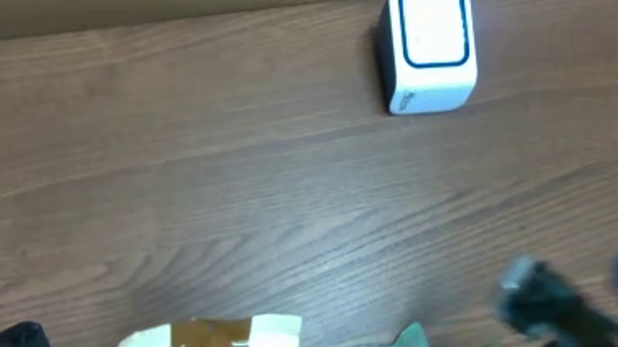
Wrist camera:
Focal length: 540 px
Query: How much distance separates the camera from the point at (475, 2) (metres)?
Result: roughly 0.664 m
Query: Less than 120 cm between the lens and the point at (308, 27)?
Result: yes
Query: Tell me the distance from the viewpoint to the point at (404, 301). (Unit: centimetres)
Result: roughly 52.8 cm
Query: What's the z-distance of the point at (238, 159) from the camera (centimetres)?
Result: roughly 55.7 cm
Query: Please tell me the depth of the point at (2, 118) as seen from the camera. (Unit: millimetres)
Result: roughly 544 mm
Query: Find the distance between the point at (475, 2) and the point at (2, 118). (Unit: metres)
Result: roughly 0.554 m
